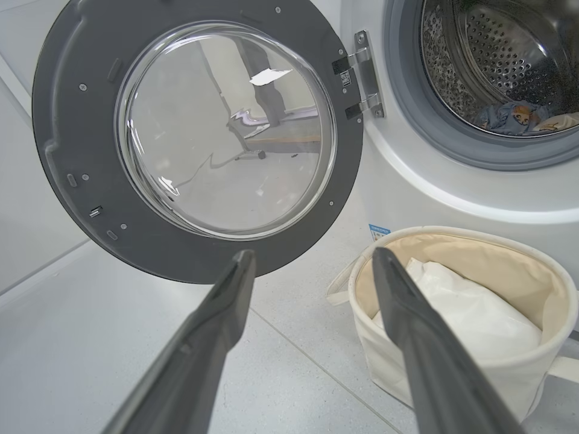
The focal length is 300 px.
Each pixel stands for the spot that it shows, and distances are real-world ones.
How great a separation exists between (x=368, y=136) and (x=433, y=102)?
124mm

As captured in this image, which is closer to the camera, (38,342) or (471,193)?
(471,193)

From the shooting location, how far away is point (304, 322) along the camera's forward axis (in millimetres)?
735

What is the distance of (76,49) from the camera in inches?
13.62

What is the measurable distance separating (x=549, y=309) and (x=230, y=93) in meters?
0.534

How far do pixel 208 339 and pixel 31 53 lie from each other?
70.80 inches

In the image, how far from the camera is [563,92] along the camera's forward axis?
0.567 meters

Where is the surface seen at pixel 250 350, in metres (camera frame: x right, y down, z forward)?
(-0.094, 0.325, 0.730)

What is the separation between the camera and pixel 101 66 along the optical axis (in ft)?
1.174

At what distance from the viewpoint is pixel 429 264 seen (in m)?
0.554

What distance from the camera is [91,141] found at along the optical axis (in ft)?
1.247

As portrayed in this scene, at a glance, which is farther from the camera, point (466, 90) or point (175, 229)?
point (466, 90)

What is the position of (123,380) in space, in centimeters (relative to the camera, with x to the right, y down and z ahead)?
(-44.2, 43.5, 81.2)

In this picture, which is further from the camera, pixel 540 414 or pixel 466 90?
pixel 466 90

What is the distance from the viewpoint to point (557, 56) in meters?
0.543

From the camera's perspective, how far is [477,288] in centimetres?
49.5

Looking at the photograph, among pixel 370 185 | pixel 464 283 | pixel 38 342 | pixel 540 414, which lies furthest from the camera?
pixel 38 342

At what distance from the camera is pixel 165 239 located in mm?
450

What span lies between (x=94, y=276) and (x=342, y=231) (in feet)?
4.163

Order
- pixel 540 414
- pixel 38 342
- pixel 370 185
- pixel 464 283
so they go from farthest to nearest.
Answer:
1. pixel 38 342
2. pixel 370 185
3. pixel 464 283
4. pixel 540 414

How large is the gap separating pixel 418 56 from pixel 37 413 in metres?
1.252

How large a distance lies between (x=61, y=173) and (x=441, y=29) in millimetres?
743

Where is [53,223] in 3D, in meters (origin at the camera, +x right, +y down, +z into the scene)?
(-1.239, 0.034, 1.628)
